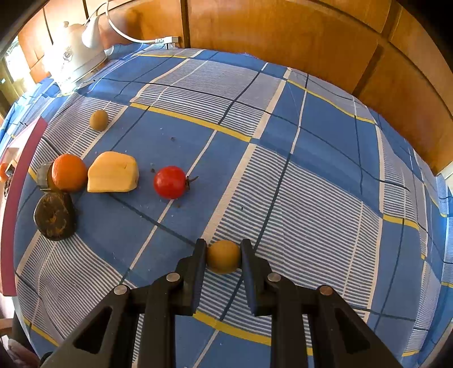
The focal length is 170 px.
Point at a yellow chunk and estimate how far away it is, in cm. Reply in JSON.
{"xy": [113, 172], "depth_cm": 12.2}
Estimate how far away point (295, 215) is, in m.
0.136
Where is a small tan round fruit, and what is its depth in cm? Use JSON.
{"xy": [223, 258], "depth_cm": 10.7}
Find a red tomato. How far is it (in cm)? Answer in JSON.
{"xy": [169, 183], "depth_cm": 12.5}
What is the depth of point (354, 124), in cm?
19.1
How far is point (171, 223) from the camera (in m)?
0.131
